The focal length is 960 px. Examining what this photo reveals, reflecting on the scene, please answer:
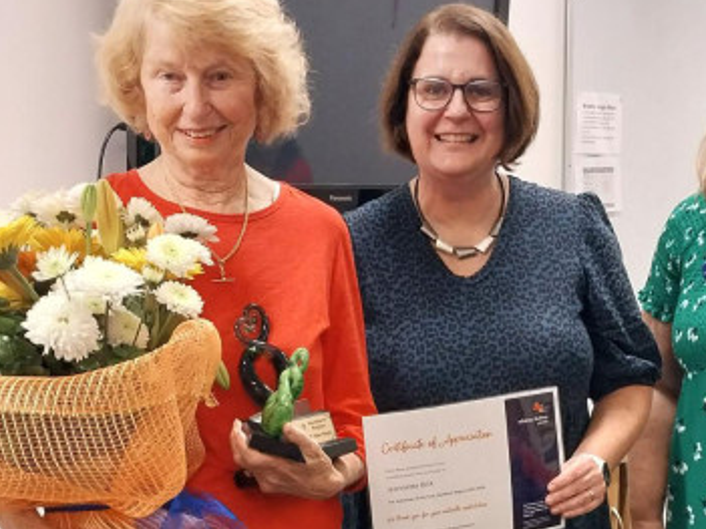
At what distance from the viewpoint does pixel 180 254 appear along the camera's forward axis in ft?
3.05

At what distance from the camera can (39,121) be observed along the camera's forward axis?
1899 mm

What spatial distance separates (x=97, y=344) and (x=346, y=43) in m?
1.45

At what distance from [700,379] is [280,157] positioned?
99 cm

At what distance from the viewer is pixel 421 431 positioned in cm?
135

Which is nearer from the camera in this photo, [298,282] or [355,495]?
[298,282]

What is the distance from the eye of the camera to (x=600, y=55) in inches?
112

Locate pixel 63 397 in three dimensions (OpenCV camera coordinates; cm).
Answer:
(-25, 12, 86)

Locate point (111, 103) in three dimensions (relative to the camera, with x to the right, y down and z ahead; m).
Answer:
(-0.30, -0.20, 1.23)

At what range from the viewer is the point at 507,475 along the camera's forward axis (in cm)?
141

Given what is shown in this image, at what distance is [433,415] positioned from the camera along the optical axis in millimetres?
1354

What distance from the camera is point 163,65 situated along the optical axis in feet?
3.71

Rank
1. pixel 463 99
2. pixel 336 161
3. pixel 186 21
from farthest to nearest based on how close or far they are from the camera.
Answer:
pixel 336 161, pixel 463 99, pixel 186 21

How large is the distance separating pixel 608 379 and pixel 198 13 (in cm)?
90

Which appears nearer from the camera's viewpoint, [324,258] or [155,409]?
[155,409]

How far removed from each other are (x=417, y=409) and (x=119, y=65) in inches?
23.8

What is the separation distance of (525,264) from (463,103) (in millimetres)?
271

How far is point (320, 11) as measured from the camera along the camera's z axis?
2130 mm

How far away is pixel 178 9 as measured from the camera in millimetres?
1103

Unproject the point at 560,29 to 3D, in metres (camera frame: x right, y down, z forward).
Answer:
(0.60, -0.68, 2.76)

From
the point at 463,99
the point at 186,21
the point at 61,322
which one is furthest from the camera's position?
the point at 463,99

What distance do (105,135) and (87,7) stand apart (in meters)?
0.25

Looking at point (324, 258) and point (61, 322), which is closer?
point (61, 322)
